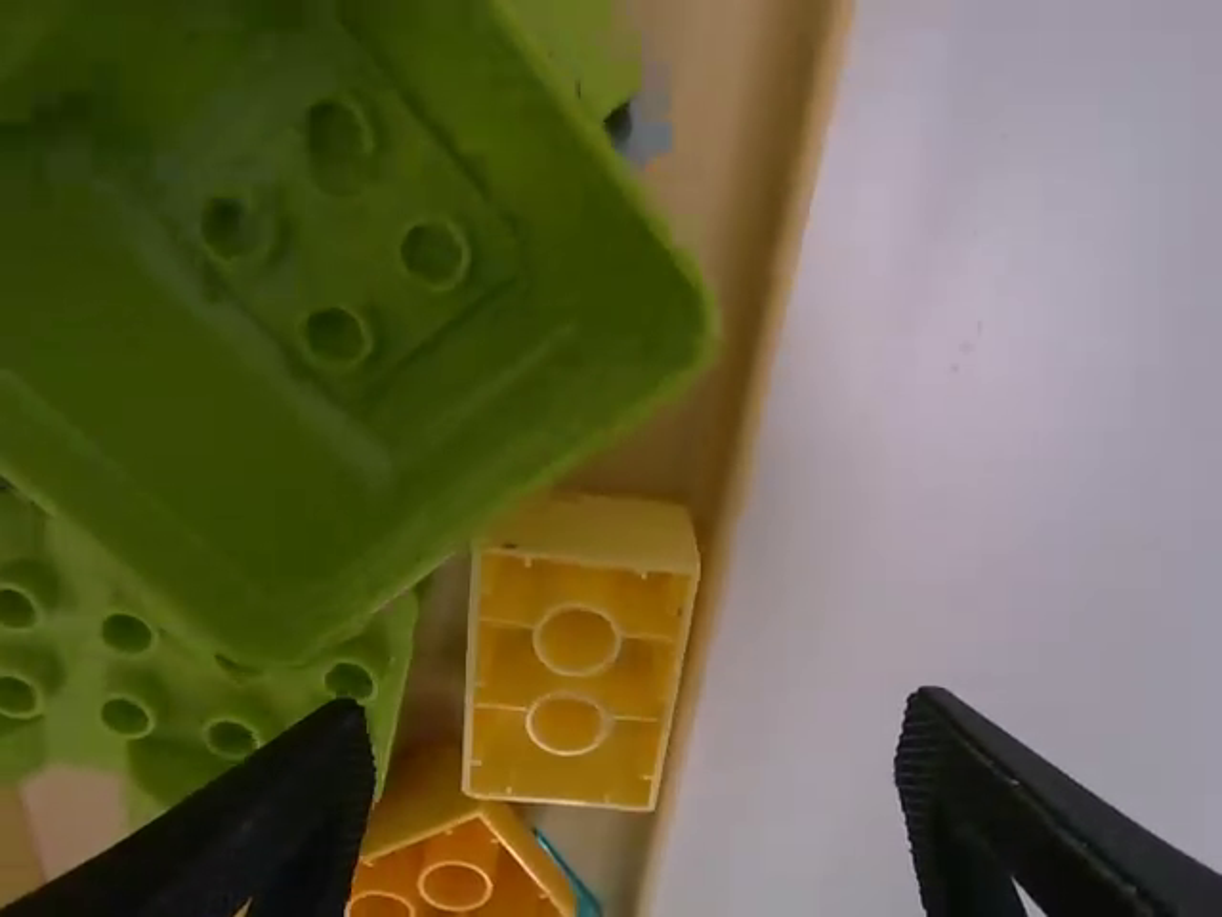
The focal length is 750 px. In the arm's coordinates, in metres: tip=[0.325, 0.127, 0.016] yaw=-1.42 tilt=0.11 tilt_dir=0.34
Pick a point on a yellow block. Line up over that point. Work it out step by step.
Yellow block: at (577, 656)
Going straight down, the gripper lands at: (633, 641)
Gap right in the image ~ -0.009 m
Gap up in the image ~ -0.003 m
Image right, in the arm's axes = (cos(yaw), sin(yaw)) = (cos(-1.42), sin(-1.42)) = (0.150, -0.989)
Image up, in the arm's axes = (-sin(yaw), cos(yaw)) = (0.989, 0.150)
Move = gap right * image right + gap up * image up = -0.009 * (0.150, -0.989) + (-0.003) * (0.989, 0.150) = (-0.004, 0.008) m
New position = tip + move = (0.325, 0.127) + (-0.004, 0.008) = (0.321, 0.135) m
Distance to move = sqrt((-0.004)**2 + 0.008**2) = 0.009 m
Lined up already (within 0.02 m)? 0.009 < 0.02, so yes
